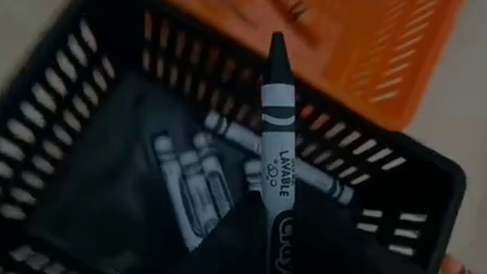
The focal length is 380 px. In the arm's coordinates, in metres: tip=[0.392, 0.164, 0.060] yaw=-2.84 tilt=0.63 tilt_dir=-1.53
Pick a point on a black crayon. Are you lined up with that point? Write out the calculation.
Black crayon: at (278, 141)
Spot straight below the gripper: (235, 217)
Error right in the picture ~ -0.005 m (as if seen from straight overhead; perspective puts the point's pixel right of the landing spot)
Error up in the picture ~ 0.014 m
Picture right, in the arm's axes = (cos(yaw), sin(yaw)) = (cos(-2.84), sin(-2.84)) = (-0.955, -0.297)
Picture up, in the arm's axes = (-sin(yaw), cos(yaw)) = (0.297, -0.955)
Move = error right * picture right + error up * picture up = -0.005 * (-0.955, -0.297) + 0.014 * (0.297, -0.955) = (0.009, -0.012) m
Target = tip + move = (0.392, 0.164) + (0.009, -0.012) = (0.401, 0.152) m
Distance to move = sqrt(0.009**2 + (-0.012)**2) = 0.015 m
Lined up (within 0.02 m)? 0.015 < 0.02, so yes
